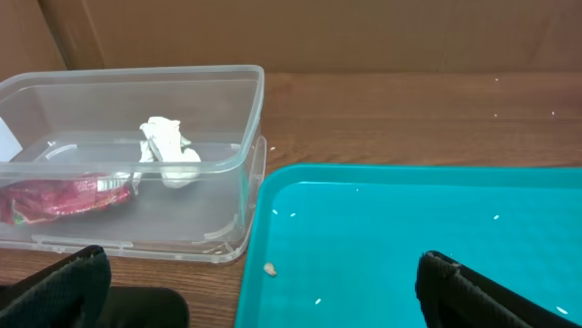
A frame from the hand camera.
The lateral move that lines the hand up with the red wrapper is 19.0 centimeters left.
